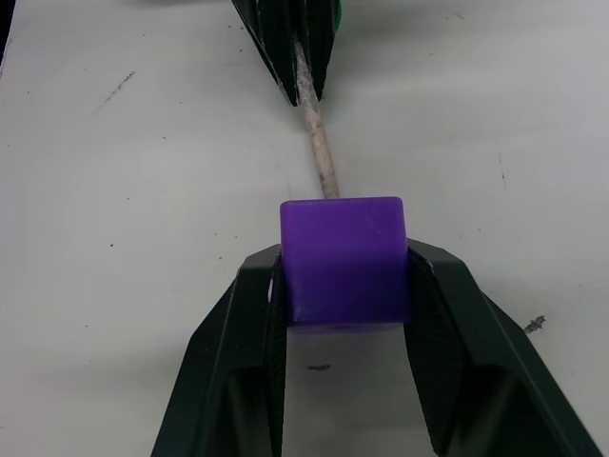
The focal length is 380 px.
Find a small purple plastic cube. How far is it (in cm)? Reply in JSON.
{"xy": [343, 259], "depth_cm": 7.9}
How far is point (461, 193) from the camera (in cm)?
11.4
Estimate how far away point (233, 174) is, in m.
0.117
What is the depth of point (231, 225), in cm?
11.1
